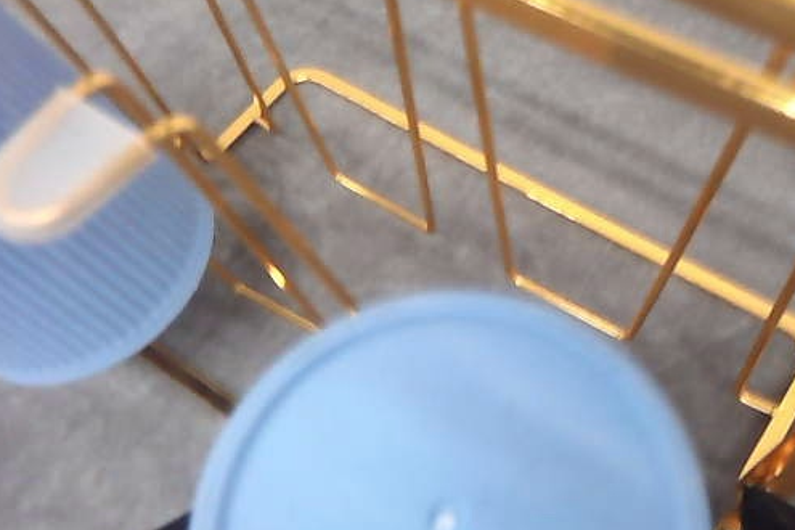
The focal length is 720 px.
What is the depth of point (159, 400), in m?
0.247
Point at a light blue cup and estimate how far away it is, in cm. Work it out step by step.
Position in the image: (452, 527)
Edge pixels: (193, 509), (707, 509)
Apparent size = 707 - 193 = 514 px
Actual size ≈ 5.7 cm
Distance from the camera = focal length * actual size / apparent size = 720 * 5.7 / 514 = 8.0 cm
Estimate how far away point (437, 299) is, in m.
0.090
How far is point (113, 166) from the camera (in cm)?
10.7
